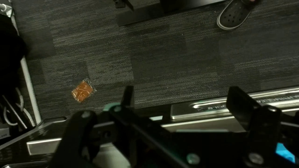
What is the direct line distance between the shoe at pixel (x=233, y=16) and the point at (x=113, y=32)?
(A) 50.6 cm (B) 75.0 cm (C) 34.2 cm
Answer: (B)
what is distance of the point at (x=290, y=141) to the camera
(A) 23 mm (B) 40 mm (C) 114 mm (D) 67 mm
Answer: (C)
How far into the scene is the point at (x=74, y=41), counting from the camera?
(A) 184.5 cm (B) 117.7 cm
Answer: (B)
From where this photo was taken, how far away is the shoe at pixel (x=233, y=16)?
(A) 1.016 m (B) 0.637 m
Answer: (A)
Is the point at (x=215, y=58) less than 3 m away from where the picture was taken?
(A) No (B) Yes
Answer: (B)
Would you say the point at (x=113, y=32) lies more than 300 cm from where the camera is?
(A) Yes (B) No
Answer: (B)
